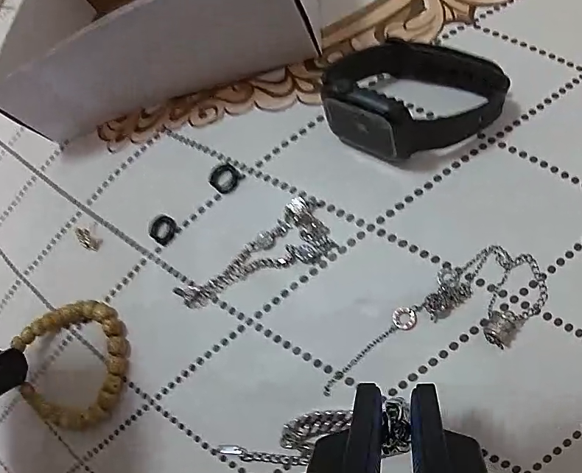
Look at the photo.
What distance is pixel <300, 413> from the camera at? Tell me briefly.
Roughly 16.9 cm.

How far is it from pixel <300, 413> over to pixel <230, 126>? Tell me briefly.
Best guess: 13.6 cm.

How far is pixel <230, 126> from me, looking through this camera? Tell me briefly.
It's about 21.9 cm away.

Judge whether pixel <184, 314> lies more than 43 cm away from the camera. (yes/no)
no

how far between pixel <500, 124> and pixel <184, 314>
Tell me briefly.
My estimate is 16.1 cm.

